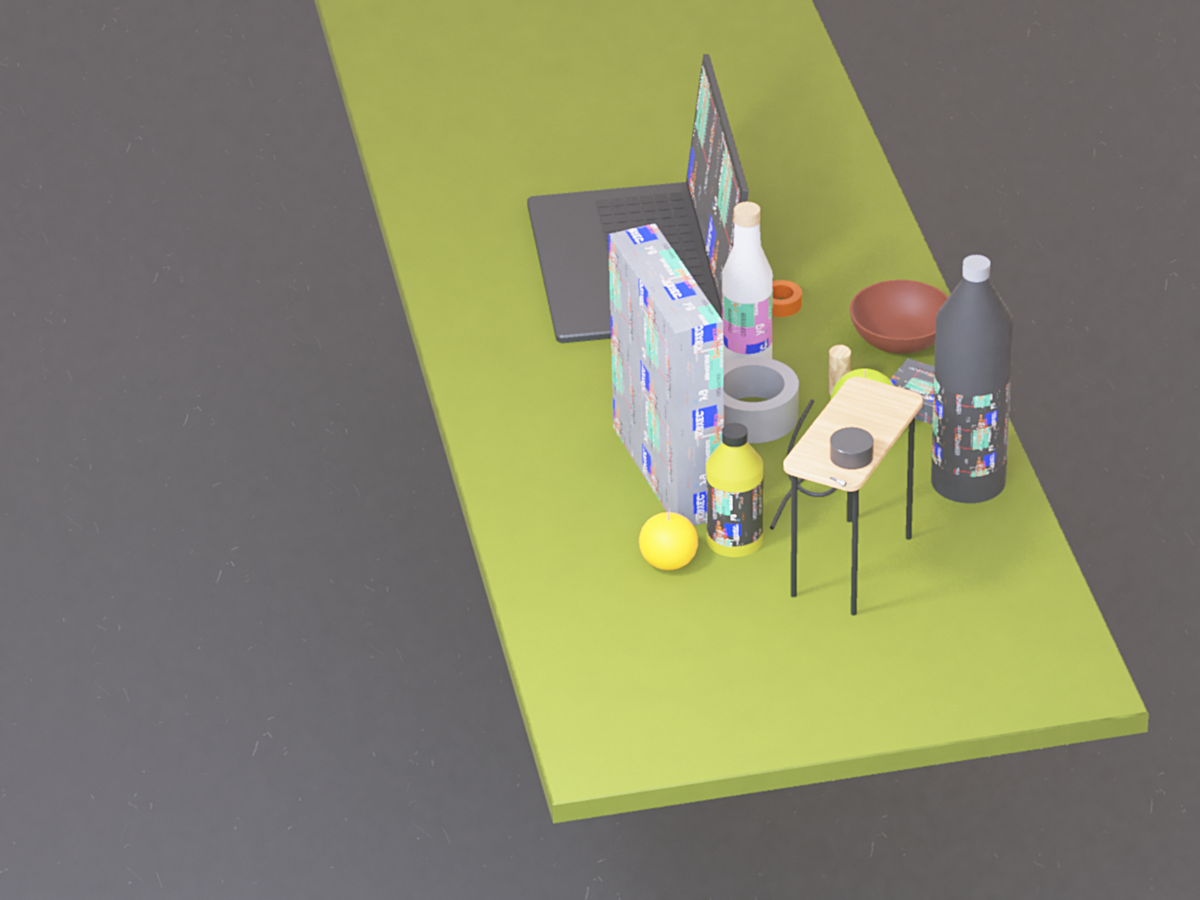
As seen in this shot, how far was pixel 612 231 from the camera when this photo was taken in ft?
17.761

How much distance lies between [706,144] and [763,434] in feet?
1.559

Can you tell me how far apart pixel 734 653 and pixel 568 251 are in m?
0.803

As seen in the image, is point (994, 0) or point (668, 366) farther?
point (994, 0)

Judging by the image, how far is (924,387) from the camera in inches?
201.04

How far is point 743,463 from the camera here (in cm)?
483.4

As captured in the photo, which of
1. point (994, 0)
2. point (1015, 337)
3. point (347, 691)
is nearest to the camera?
point (347, 691)

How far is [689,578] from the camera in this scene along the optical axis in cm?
487.1

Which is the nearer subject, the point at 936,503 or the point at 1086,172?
the point at 936,503

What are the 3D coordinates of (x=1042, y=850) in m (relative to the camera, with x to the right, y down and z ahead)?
(0.584, 0.528, 5.621)

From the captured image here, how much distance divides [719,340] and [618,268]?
18.9cm

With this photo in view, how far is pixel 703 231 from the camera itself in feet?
17.652

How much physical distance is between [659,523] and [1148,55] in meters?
2.587

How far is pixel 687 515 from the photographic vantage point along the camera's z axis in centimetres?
493.6

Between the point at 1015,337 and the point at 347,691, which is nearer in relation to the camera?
the point at 347,691

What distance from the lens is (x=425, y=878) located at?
5.604 metres

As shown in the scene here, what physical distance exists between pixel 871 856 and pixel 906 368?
79.6cm

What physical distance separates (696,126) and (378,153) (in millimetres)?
445

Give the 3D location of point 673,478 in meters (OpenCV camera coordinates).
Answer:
(0.085, 0.033, 4.912)

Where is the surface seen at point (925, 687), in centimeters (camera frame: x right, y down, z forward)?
(36.0, 26.3, 471.0)

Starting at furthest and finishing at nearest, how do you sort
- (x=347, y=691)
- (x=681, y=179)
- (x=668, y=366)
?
(x=347, y=691), (x=681, y=179), (x=668, y=366)

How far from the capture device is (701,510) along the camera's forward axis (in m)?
4.939

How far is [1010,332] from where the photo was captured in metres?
4.853
